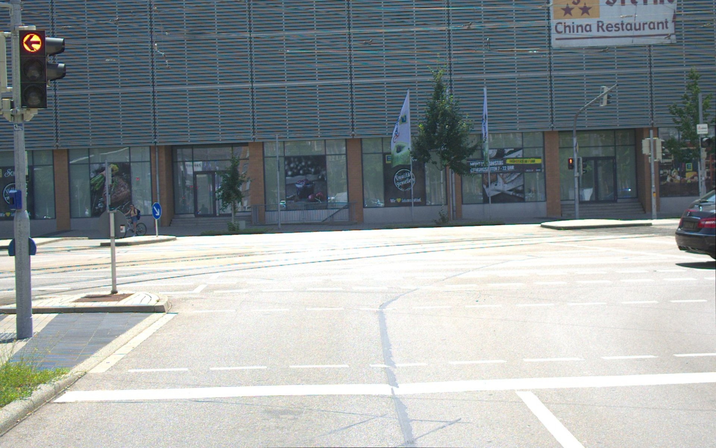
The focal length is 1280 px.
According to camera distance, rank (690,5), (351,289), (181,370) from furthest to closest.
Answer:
(690,5), (351,289), (181,370)

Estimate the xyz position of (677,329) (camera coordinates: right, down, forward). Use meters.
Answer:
(3.54, 1.20, 14.07)

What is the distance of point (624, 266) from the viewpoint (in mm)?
23082

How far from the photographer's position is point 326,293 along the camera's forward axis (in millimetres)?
18721

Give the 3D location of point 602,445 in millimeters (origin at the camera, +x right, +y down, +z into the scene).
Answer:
(1516, 1376, 7832)

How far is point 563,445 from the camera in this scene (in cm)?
770

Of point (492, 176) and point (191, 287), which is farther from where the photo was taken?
point (492, 176)

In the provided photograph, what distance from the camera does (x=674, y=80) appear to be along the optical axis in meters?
68.3

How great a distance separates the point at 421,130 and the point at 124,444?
61.3 metres

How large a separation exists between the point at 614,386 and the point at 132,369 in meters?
4.18

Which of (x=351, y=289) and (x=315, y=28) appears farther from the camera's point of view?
(x=315, y=28)

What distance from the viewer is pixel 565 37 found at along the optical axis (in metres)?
68.4

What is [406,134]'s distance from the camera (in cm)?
6717

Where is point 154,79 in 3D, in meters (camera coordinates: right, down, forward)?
(-10.93, -7.52, 69.35)

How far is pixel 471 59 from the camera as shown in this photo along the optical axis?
68811 mm

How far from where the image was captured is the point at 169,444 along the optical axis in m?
7.87

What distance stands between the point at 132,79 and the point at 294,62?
8.81 m

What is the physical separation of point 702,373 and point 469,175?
58.9 metres

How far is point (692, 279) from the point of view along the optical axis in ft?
65.8

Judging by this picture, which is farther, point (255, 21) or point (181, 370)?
point (255, 21)

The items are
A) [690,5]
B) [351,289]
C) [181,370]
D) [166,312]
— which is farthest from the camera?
[690,5]

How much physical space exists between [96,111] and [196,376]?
199 ft

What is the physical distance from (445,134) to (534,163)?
1052 centimetres
